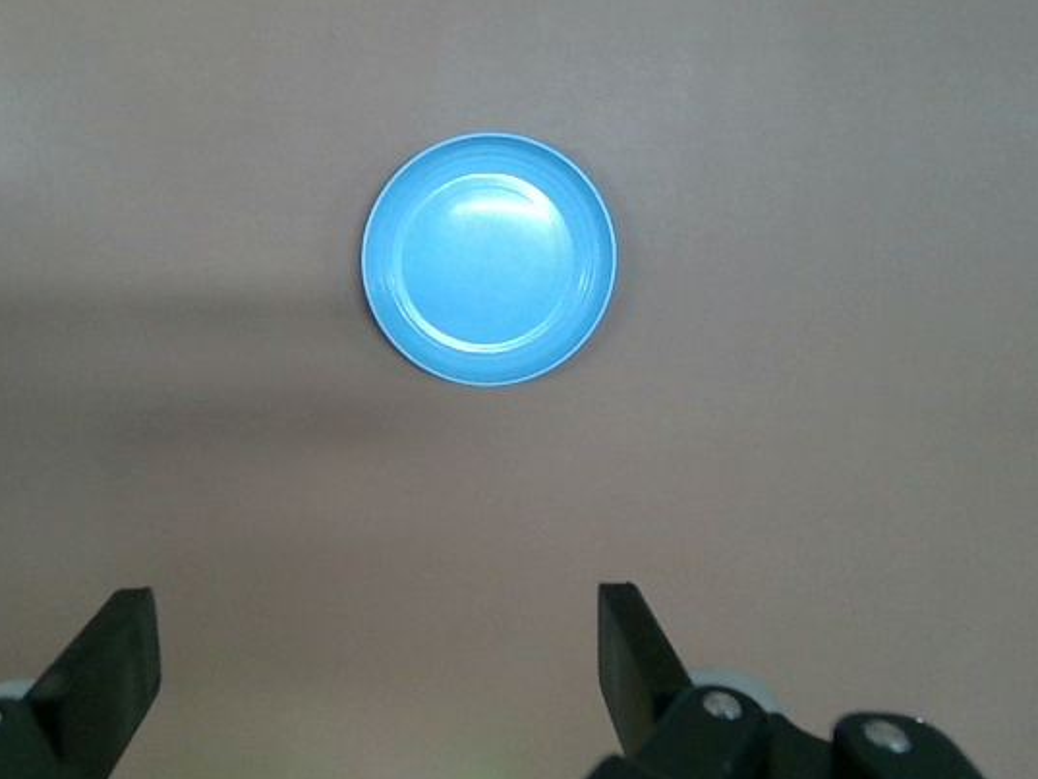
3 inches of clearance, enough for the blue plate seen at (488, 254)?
no

